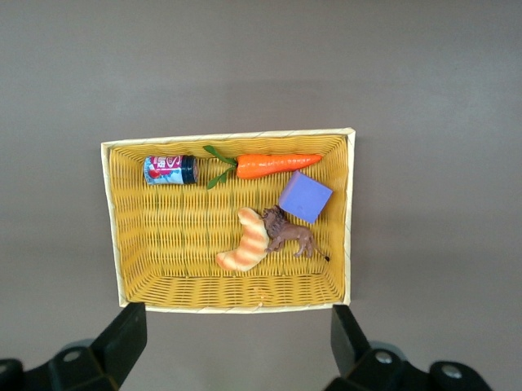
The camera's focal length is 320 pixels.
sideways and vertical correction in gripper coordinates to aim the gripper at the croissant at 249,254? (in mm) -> left 9; down 80
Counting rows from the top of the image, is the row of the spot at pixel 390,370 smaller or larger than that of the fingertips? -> larger
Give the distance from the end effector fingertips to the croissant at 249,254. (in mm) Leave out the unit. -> 372
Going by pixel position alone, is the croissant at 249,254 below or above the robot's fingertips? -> above
